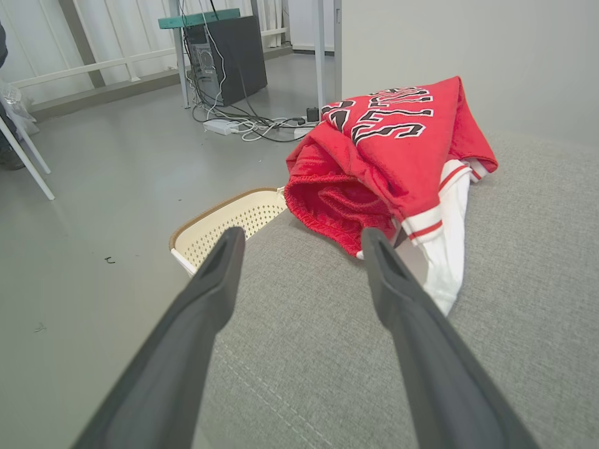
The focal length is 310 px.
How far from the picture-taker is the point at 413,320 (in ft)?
0.224

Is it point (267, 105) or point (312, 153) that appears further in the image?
point (267, 105)

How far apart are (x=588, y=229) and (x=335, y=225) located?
0.699 feet

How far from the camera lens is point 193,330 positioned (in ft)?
0.236

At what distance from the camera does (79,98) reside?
6.431 ft

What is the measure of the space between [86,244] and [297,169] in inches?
35.20

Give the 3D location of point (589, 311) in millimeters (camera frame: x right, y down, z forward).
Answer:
(190, 57, 186)

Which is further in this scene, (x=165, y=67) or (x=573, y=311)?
(x=165, y=67)

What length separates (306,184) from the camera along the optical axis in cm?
28.1

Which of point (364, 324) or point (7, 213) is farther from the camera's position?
point (7, 213)

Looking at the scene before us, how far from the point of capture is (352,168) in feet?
0.771

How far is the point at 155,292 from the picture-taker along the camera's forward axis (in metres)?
0.728

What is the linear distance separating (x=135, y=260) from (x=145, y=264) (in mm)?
38

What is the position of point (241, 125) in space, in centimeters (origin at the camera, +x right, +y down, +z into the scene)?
(-28.3, -48.7, 148.7)

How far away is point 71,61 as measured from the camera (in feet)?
6.162

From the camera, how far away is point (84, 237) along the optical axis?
0.945 metres

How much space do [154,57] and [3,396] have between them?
2.235m

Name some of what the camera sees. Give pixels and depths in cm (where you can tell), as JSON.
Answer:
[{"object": "garment", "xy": [394, 156], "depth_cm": 22.8}, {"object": "white chair", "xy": [11, 139]}]
